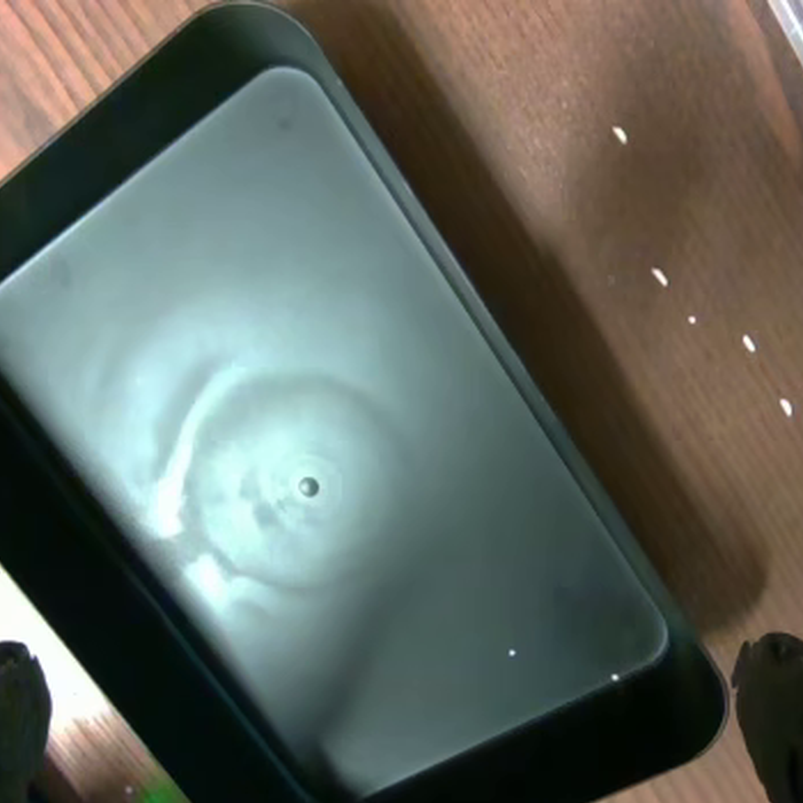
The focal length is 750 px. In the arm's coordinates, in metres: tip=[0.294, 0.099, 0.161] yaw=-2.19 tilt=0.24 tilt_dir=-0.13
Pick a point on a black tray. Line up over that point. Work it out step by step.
Black tray: at (198, 381)
Where the gripper would land: (437, 395)
Offset right in the picture ≈ -0.087 m
Offset up in the picture ≈ 0.001 m
Picture right, in the arm's axes = (cos(yaw), sin(yaw)) = (cos(-2.19), sin(-2.19)) = (-0.580, -0.814)
Picture up, in the arm's axes = (-sin(yaw), cos(yaw)) = (0.814, -0.580)
Move = offset right · picture right + offset up · picture up = -0.087 · (-0.580, -0.814) + 0.001 · (0.814, -0.580) = (0.051, 0.070) m
Target = tip + move = (0.294, 0.099) + (0.051, 0.070) = (0.345, 0.169) m
Distance to move = √(0.051² + 0.070²) = 0.087 m
Lined up before moving (within 0.02 m)? 0.087 ≥ 0.02, so no
